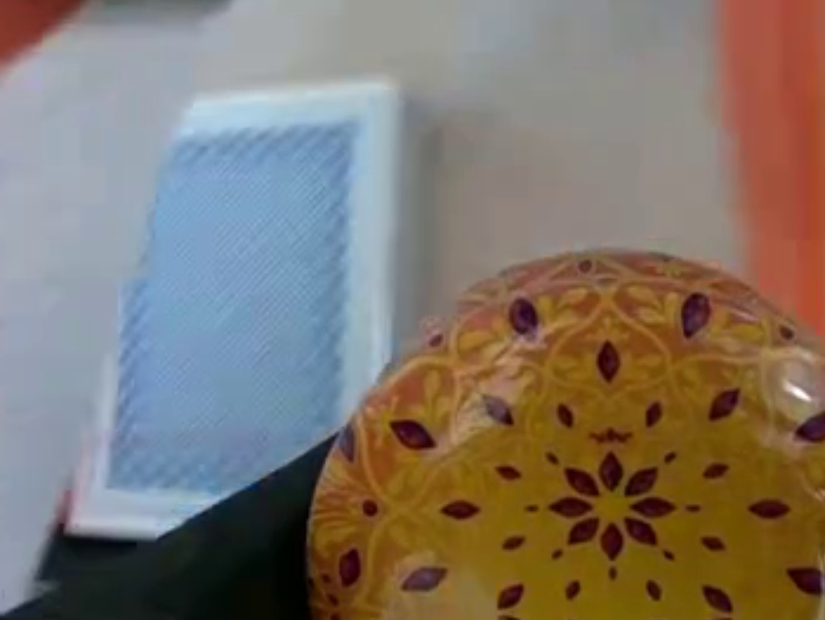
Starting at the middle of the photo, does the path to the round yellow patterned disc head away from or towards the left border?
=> away from
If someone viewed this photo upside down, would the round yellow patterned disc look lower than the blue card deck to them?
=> no
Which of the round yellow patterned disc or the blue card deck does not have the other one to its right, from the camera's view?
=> the round yellow patterned disc
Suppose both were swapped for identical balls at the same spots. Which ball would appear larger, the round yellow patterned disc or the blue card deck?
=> the round yellow patterned disc
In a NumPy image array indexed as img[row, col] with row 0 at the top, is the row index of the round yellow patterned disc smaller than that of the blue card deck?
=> no
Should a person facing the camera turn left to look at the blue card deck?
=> no
